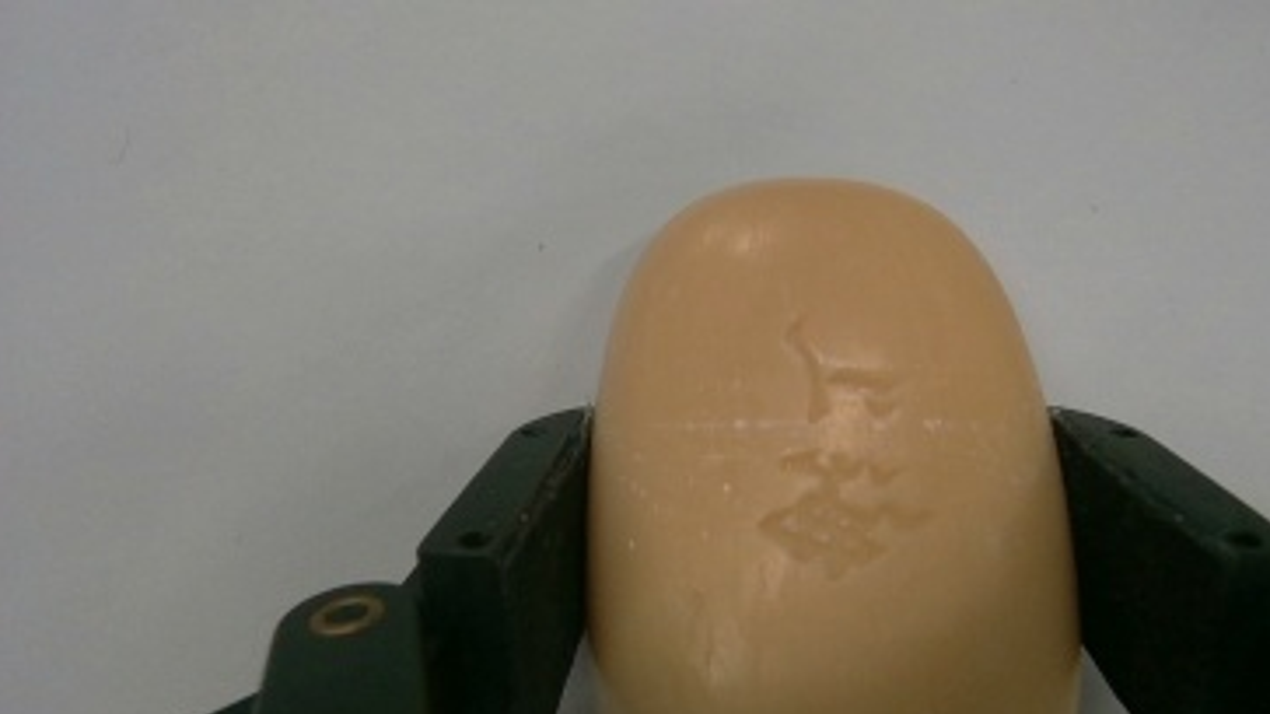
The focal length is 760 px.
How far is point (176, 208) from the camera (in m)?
0.131
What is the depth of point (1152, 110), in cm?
13.9
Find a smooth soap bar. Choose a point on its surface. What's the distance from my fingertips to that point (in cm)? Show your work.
Where the fingertips would meet: at (807, 463), depth ≈ 11.2 cm
Smooth soap bar: at (834, 614), depth ≈ 6.8 cm
Forward = object depth − fingertip depth = 6.8 − 11.2 = -4.4 cm
Right of the fingertips ≈ -0.2 cm
Down from the fingertips ≈ 1.1 cm
Straight-line distance = √(forward² + right² + down²) = √((-4.4)² + (-0.2)² + 1.1²) = 4.5 cm
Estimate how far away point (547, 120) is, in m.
0.138
